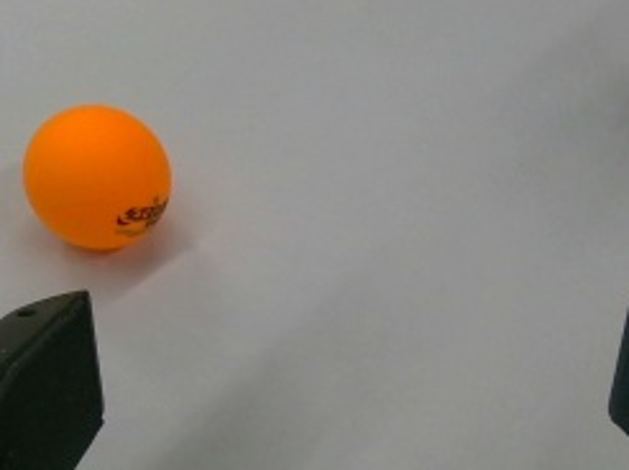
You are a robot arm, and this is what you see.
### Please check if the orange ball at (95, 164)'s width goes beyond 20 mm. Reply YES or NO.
YES

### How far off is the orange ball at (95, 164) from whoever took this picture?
about 14.4 cm

